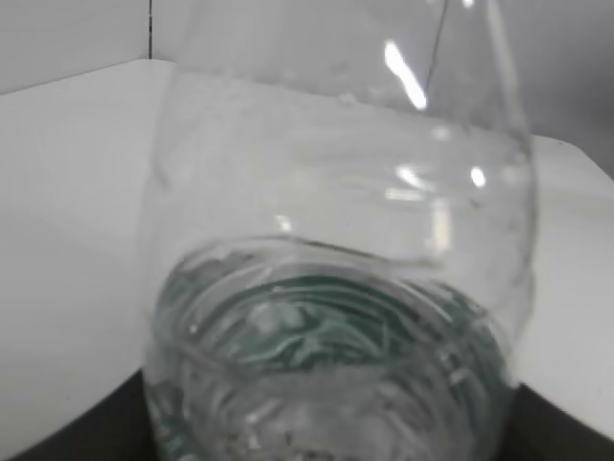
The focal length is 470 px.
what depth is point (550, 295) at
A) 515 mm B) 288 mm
B)
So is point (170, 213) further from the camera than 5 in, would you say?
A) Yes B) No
A)
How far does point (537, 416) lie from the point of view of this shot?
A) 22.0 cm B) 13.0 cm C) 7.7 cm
C)
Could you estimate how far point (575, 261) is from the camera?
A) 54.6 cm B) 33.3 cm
B)
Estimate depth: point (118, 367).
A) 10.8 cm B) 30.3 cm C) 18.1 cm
C)
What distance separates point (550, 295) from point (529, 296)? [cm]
1.6 cm
